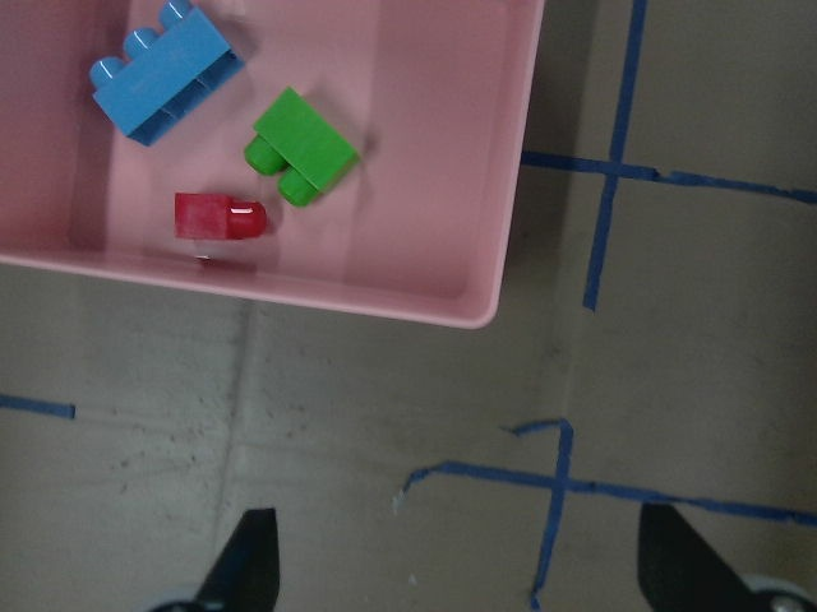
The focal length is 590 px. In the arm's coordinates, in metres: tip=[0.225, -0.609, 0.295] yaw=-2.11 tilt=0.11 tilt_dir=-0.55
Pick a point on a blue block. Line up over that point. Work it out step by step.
Blue block: at (176, 66)
Spot straight below the gripper: (428, 381)
Error right in the image: about -0.166 m
Error up in the image: about 0.222 m
Image right, in the arm's axes = (cos(yaw), sin(yaw)) = (cos(-2.11), sin(-2.11)) = (-0.513, -0.858)
Image up, in the arm's axes = (-sin(yaw), cos(yaw)) = (0.858, -0.513)
Move = error right * image right + error up * image up = -0.166 * (-0.513, -0.858) + 0.222 * (0.858, -0.513) = (0.276, 0.029) m
Target = tip + move = (0.225, -0.609) + (0.276, 0.029) = (0.501, -0.580) m
Distance to move = sqrt(0.276^2 + 0.029^2) = 0.278 m
Lined up to begin with (within 0.02 m)? 0.278 >= 0.02, so no
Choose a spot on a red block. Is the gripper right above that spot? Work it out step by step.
Red block: at (206, 216)
Spot straight below the gripper: (428, 381)
Error right in the image: about -0.150 m
Error up in the image: about 0.122 m
Image right, in the arm's axes = (cos(yaw), sin(yaw)) = (cos(-2.11), sin(-2.11)) = (-0.513, -0.858)
Image up, in the arm's axes = (-sin(yaw), cos(yaw)) = (0.858, -0.513)
Move = error right * image right + error up * image up = -0.150 * (-0.513, -0.858) + 0.122 * (0.858, -0.513) = (0.182, 0.066) m
Target = tip + move = (0.225, -0.609) + (0.182, 0.066) = (0.407, -0.543) m
Distance to move = sqrt(0.182^2 + 0.066^2) = 0.194 m
Lined up (within 0.02 m)? 0.194 >= 0.02, so no
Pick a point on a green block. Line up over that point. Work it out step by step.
Green block: at (296, 139)
Spot straight below the gripper: (428, 381)
Error right in the image: about -0.085 m
Error up in the image: about 0.172 m
Image right, in the arm's axes = (cos(yaw), sin(yaw)) = (cos(-2.11), sin(-2.11)) = (-0.513, -0.858)
Image up, in the arm's axes = (-sin(yaw), cos(yaw)) = (0.858, -0.513)
Move = error right * image right + error up * image up = -0.085 * (-0.513, -0.858) + 0.172 * (0.858, -0.513) = (0.191, -0.015) m
Target = tip + move = (0.225, -0.609) + (0.191, -0.015) = (0.416, -0.624) m
Distance to move = sqrt(0.191^2 + (-0.015)^2) = 0.192 m
Lined up to begin with (within 0.02 m)? 0.192 >= 0.02, so no
